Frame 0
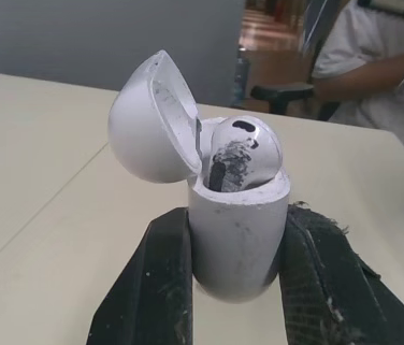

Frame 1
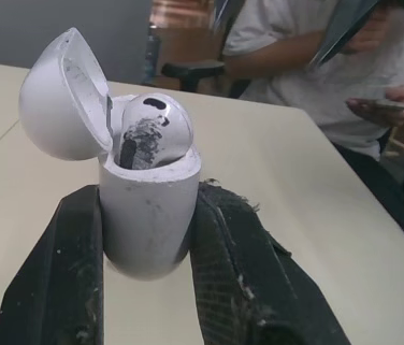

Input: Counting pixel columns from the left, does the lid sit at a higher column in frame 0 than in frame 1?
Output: yes
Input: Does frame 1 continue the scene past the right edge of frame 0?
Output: yes
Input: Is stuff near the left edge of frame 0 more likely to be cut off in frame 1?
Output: yes
